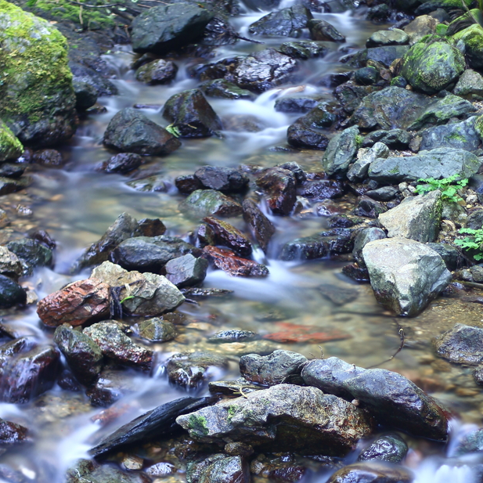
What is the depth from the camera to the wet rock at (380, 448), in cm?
423.8
